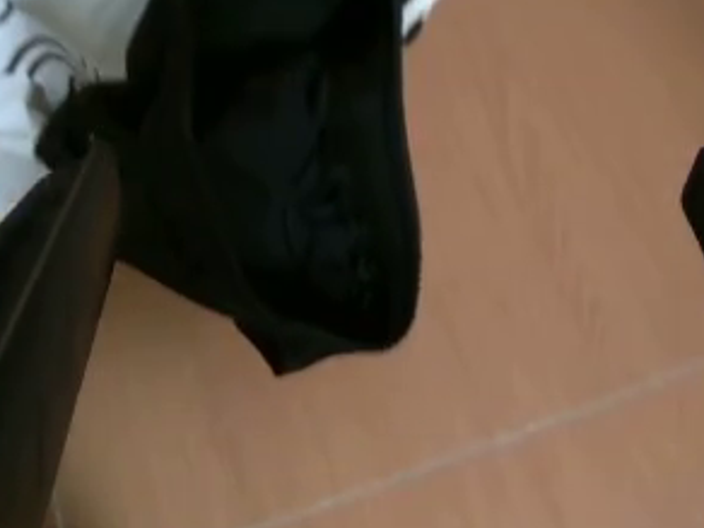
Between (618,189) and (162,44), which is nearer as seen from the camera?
(162,44)

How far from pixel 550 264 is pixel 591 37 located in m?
0.264

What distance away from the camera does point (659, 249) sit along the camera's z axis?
2.557 ft

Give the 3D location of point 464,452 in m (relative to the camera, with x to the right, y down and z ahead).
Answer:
(0.103, 0.169, 0.724)

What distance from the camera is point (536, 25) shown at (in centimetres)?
84.2

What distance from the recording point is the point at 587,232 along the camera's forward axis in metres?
0.782

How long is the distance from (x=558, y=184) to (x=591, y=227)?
55 mm

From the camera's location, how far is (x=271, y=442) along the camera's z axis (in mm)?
719

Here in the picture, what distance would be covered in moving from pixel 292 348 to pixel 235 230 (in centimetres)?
6.5

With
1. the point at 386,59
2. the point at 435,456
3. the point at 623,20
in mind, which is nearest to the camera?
the point at 386,59

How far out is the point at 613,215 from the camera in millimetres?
788

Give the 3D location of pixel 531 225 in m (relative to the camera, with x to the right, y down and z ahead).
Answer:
(0.181, -0.039, 0.782)

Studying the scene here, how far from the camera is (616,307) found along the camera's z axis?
0.764m

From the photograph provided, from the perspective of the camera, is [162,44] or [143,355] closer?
[162,44]

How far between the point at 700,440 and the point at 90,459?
0.552 m

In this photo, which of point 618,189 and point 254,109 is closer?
point 254,109

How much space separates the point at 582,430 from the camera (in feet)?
2.400

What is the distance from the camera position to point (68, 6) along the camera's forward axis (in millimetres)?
497

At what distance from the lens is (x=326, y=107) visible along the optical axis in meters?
0.380

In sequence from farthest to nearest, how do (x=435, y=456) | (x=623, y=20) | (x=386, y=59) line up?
(x=623, y=20), (x=435, y=456), (x=386, y=59)

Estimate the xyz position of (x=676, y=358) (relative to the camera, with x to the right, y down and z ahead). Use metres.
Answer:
(0.310, 0.088, 0.752)

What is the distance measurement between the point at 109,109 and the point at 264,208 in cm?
11.4

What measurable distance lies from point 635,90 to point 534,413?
359 millimetres
